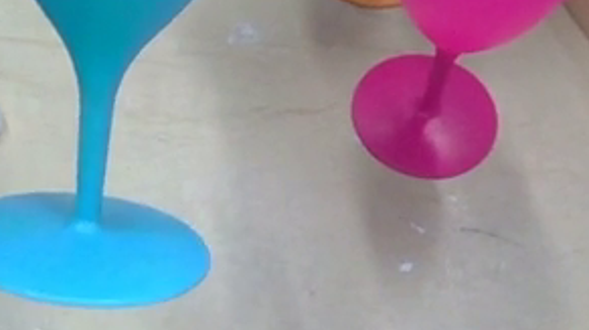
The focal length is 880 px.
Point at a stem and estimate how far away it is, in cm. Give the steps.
Position in the image: (96, 84)
Edge pixels: (96, 226), (101, 70)
Size in pixels = √((101 - 96)² + (226 - 70)²) = 156 px
Real size ≈ 4.4 cm
Distance = focal length × real size / size in pixels = 880 × 4.4 / 156 = 24.8 cm
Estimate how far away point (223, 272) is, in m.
0.399
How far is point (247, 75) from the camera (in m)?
0.444
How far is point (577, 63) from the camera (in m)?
0.470
